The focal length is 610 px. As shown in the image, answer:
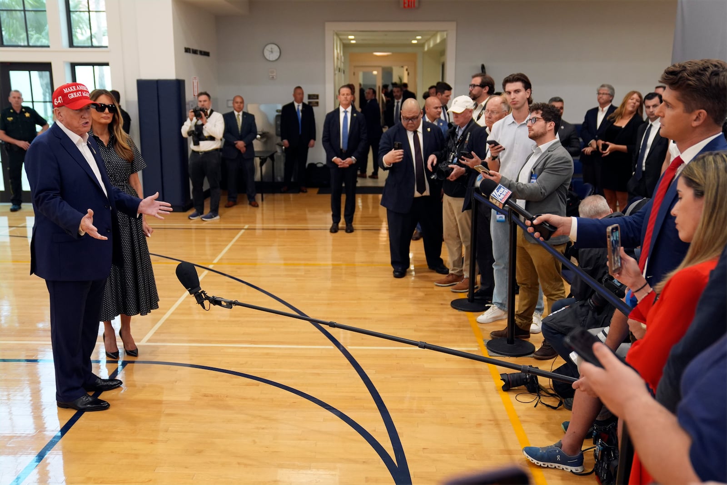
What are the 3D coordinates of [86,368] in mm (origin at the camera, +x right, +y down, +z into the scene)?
(-1765, 800, 3902)

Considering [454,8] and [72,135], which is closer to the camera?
[72,135]

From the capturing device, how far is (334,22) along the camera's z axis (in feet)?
38.8

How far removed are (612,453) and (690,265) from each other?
1500 millimetres

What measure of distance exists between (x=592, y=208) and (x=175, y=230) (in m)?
6.27

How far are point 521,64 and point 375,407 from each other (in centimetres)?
958

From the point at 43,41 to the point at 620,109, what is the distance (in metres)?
9.00

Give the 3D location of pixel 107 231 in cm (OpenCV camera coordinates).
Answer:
(-154, -6, 369)

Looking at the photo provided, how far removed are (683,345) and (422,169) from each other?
16.1 ft

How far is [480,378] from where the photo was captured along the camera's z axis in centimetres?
422

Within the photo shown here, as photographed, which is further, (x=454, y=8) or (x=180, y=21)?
(x=454, y=8)

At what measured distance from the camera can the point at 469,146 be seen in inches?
223

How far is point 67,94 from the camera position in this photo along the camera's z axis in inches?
135

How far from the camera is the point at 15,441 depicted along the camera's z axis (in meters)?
3.41

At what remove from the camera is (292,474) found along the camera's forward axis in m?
3.13

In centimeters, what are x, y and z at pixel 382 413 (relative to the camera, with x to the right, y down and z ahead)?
(11, 105, 374)

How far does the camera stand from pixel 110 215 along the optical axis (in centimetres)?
374

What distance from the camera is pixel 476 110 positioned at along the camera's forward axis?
6.61m

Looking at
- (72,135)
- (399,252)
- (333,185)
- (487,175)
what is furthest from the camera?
(333,185)

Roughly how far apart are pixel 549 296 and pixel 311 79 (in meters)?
8.67

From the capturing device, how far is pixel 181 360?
4.49 m

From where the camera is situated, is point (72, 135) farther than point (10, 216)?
No

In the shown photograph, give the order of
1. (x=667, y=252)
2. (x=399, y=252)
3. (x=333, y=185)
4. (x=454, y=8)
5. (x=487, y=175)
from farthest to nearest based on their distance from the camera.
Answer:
(x=454, y=8)
(x=333, y=185)
(x=399, y=252)
(x=487, y=175)
(x=667, y=252)
